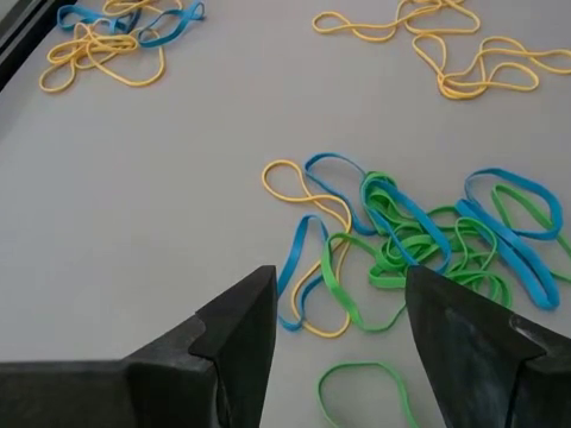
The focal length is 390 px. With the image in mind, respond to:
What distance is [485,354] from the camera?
6.5cm

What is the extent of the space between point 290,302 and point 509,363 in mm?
180

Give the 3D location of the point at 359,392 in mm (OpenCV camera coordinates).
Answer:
(40, 97, 205)

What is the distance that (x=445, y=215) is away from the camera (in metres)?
0.254

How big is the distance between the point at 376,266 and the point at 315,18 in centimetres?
26.3

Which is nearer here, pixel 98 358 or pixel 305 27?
pixel 98 358

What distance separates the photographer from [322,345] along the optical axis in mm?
219

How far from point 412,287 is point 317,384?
0.134 meters

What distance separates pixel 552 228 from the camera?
0.238 metres

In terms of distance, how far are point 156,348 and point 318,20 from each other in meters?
0.375

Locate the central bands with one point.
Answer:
[433,239]

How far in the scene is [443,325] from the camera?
8.1 cm

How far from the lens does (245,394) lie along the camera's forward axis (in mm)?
74

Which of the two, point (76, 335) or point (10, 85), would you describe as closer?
point (76, 335)

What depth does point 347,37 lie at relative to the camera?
355 mm

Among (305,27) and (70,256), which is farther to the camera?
(305,27)

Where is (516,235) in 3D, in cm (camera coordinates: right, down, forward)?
(14.5, 1.4, 23.2)

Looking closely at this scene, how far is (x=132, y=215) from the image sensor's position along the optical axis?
0.901 ft
